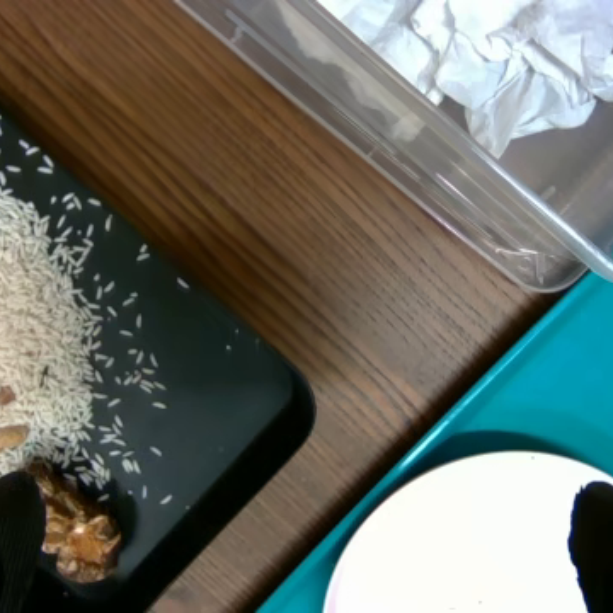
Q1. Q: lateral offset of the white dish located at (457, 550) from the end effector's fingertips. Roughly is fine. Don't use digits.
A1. eight centimetres to the right

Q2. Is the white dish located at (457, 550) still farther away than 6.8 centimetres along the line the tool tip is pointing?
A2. yes

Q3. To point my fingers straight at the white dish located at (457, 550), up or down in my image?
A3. down

